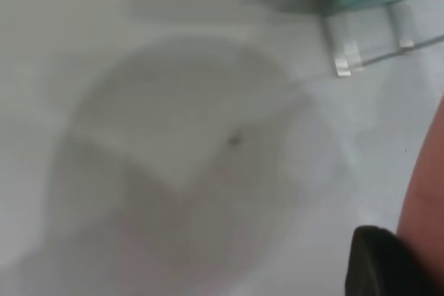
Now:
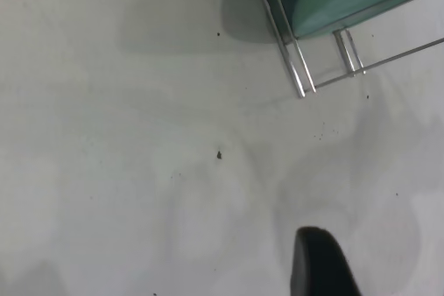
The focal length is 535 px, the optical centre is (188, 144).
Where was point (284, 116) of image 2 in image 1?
[320, 97]
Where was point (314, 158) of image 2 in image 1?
[352, 144]
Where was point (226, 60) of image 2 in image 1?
[256, 32]
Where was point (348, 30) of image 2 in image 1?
[405, 3]
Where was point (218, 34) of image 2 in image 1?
[249, 2]
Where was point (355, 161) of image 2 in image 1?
[399, 150]
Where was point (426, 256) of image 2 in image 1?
out of view
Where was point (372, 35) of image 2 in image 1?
[431, 10]
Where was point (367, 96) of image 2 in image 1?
[420, 78]
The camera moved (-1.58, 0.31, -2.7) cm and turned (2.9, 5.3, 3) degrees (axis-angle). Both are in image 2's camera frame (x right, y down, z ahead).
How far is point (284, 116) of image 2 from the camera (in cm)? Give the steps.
Match in image 1: (320, 97)
Lens distortion: small
With the camera's turn undone = (320, 97) rotated by (-2.9, -5.3, -3) degrees = (266, 119)
Parallax in x = 266 - 284 = -18 px
Pixels from centre = 266 - 188 = 78 px
Depth = (focal length * move right - pixels from centre * move ahead) / parallax = (535 * (-1.58) - 78 * (-2.7)) / (-18) = (-845.3 - (-210.6)) / (-18) = -634.7 / (-18) = 35.3 cm
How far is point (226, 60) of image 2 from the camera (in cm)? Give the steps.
Match in image 1: (256, 32)
Lens distortion: small
With the camera's turn undone = (256, 32) rotated by (-2.9, -5.3, -3) degrees = (201, 59)
Parallax in x = 201 - 226 = -25 px
Pixels from centre = 201 - 188 = 13 px
Depth = (focal length * move right - pixels from centre * move ahead) / parallax = (535 * (-1.58) - 13 * (-2.7)) / (-25) = (-845.3 - (-35.1)) / (-25) = -810.2 / (-25) = 32.4 cm
